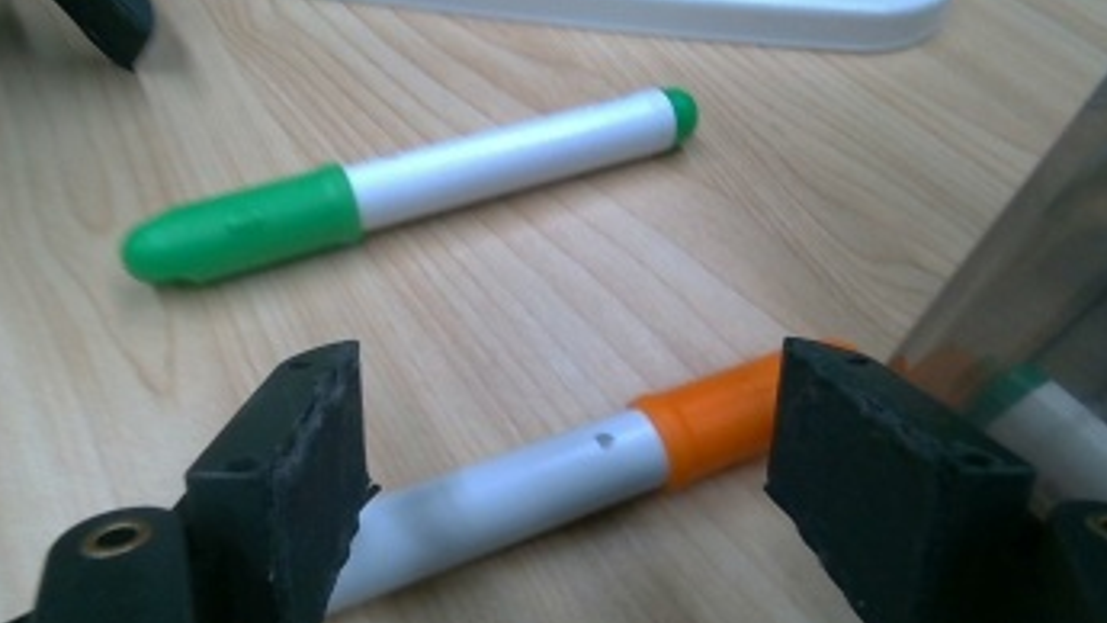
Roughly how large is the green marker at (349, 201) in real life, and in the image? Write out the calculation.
True size ≈ 13.2 cm
Edges: (127, 261), (694, 109)
Size in the image = sqrt((694 - 127)^2 + (261 - 109)^2) = 587 px
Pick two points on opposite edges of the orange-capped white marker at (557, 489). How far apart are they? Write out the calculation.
True size ≈ 1.5 cm
Edges: (539, 440), (569, 522)
Size in the image = sqrt((569 - 539)^2 + (522 - 440)^2) = 87 px
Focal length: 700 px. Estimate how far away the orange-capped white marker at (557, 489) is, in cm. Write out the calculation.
Depth = focal length * true size / size in the image = 700 * 1.5 / 87 = 12.1 cm
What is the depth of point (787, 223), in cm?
16.9
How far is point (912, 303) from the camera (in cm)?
15.8
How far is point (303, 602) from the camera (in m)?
0.070
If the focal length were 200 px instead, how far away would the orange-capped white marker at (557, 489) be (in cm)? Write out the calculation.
Depth = focal length * true size / size in the image = 200 * 1.5 / 87 = 3.4 cm
